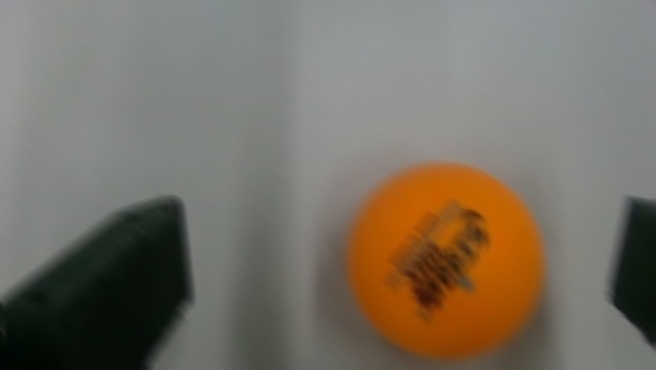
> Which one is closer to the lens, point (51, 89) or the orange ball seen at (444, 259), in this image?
The orange ball seen at (444, 259)
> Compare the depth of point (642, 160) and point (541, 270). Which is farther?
Point (642, 160)
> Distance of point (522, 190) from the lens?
11.9 cm
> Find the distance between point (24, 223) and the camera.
13.1 cm
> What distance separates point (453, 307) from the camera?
7.9 cm
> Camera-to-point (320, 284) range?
12.0 cm
